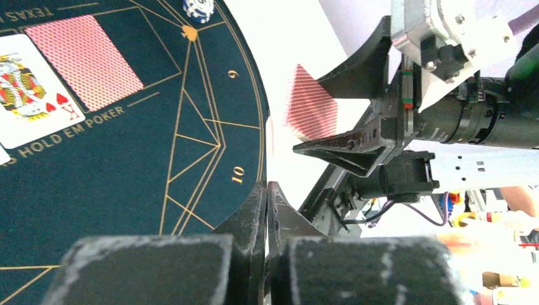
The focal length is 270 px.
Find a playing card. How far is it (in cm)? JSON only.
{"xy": [72, 40], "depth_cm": 26.9}
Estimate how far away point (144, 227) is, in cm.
27.9
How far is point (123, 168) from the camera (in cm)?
27.7
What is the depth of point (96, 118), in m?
0.270
